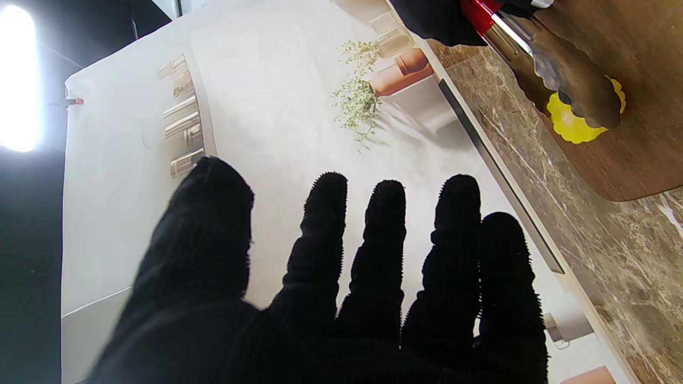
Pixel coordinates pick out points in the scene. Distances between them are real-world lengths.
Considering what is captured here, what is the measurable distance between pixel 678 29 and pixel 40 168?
295.1cm

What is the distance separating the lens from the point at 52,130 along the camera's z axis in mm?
2080

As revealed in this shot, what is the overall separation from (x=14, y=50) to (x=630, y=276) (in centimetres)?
273.6

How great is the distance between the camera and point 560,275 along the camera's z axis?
19.36 inches

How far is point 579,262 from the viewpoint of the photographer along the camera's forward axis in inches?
15.93

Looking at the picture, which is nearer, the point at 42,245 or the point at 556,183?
the point at 556,183

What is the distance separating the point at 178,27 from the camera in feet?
3.529

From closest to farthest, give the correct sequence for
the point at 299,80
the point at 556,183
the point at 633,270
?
the point at 633,270
the point at 556,183
the point at 299,80

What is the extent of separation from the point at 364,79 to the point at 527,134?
1.598 ft

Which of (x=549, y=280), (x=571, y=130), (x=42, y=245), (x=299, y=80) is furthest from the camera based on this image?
(x=42, y=245)

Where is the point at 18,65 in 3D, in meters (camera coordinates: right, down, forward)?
(-1.870, -0.747, 1.628)

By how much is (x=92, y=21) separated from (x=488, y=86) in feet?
12.848

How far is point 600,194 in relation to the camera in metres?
0.290

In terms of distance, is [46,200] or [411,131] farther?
[46,200]

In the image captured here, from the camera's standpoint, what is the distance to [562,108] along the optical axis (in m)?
0.238

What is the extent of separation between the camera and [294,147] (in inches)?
30.75

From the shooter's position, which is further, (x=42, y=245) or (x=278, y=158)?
(x=42, y=245)

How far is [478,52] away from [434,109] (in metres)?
0.267

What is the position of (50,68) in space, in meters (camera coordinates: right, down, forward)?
(-2.468, -1.076, 2.397)

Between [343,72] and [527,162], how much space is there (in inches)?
21.60

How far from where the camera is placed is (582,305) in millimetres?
467

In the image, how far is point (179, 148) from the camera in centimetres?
89.5

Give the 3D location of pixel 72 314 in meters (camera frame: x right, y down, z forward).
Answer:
(-0.762, 0.329, 0.802)
